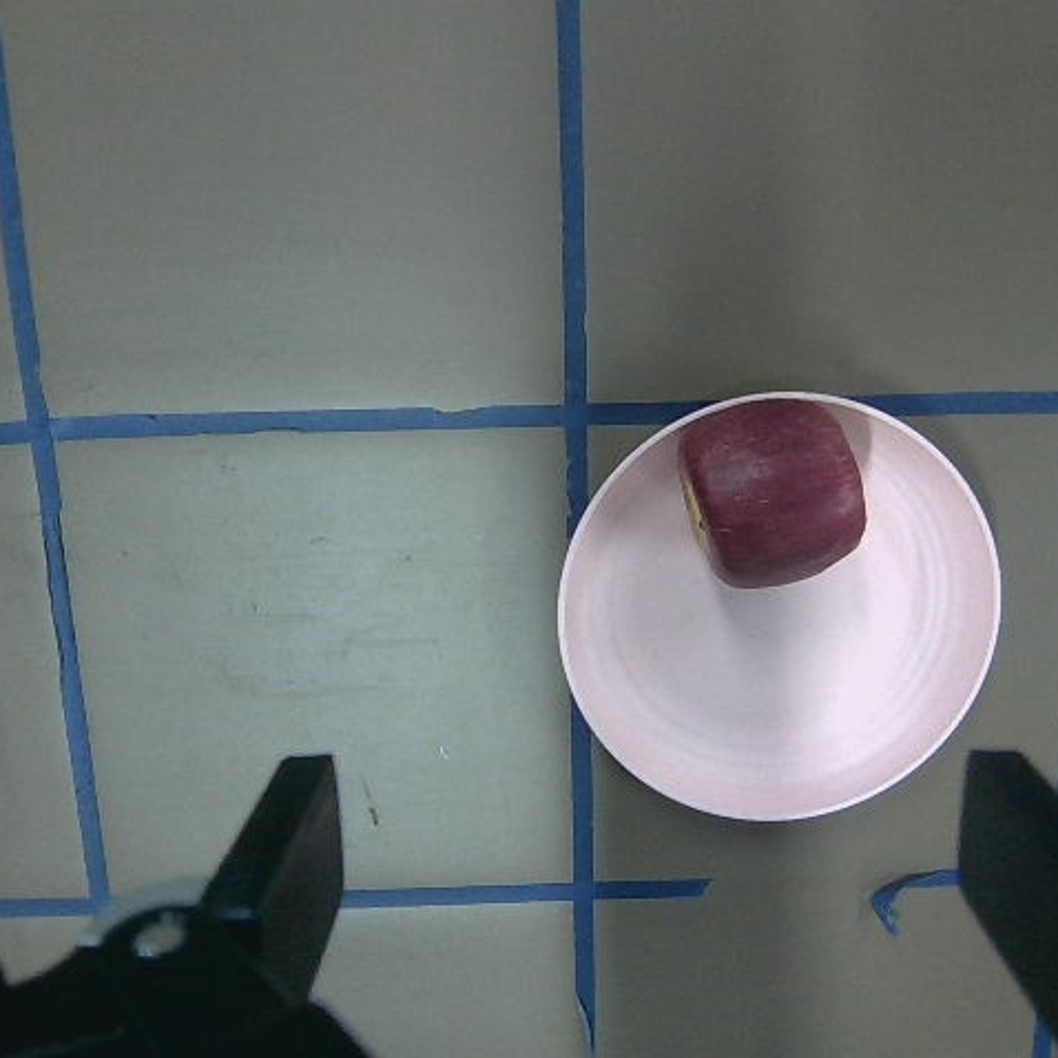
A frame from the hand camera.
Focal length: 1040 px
Q1. Someone facing the camera is told to glance toward the plate located at (784, 702). With 12 o'clock straight ahead, should they glance nearer 3 o'clock or 9 o'clock?
A1. 9 o'clock

Q2. Pulling the apple to centre it in the picture: is the leading edge its left or right side?
A2. left

